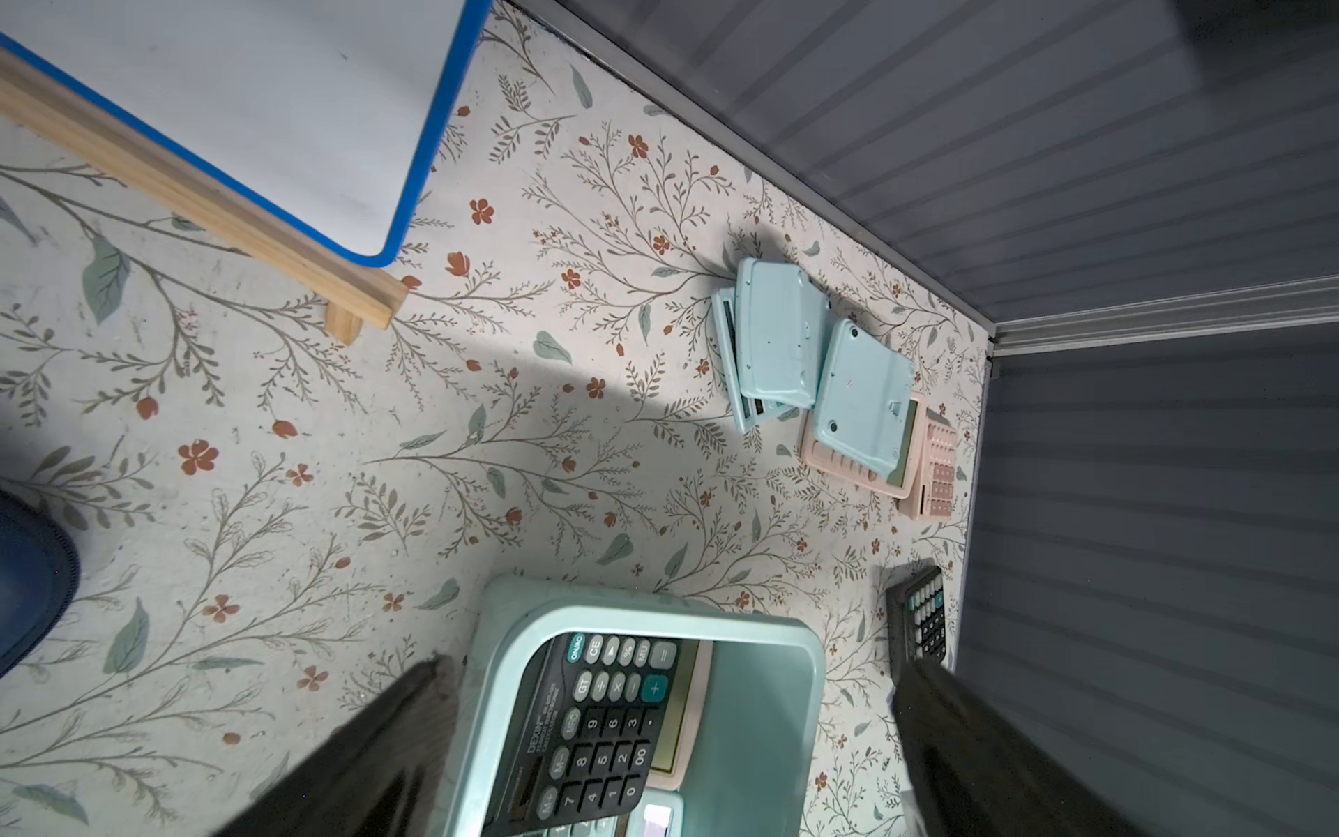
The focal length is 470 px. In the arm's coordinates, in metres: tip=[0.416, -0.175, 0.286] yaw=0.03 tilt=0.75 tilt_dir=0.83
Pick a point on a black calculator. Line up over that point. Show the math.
Black calculator: at (588, 713)
Spot straight below the gripper: (455, 512)
Offset right in the image ≈ 0.070 m
Offset up in the image ≈ -0.115 m
Image right, in the arm's axes = (cos(yaw), sin(yaw)) = (cos(0.03), sin(0.03)) = (1.000, 0.030)
Image up, in the arm's axes = (-sin(yaw), cos(yaw)) = (-0.030, 1.000)
Move = offset right · image right + offset up · image up = 0.070 · (1.000, 0.030) + (-0.115) · (-0.030, 1.000) = (0.073, -0.113) m
New position = tip + move = (0.416, -0.175) + (0.073, -0.113) = (0.489, -0.288) m
Length of the move = √(0.073² + (-0.113)²) = 0.135 m
Lined up to begin with (within 0.02 m)? 0.135 ≥ 0.02, so no
